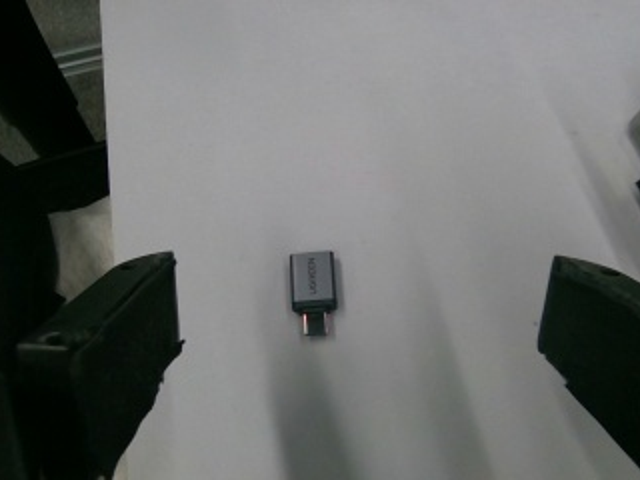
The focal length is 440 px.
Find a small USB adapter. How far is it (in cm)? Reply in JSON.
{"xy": [311, 265], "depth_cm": 13.9}
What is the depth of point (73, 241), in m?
0.262
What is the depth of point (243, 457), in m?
0.128
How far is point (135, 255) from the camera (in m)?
0.154
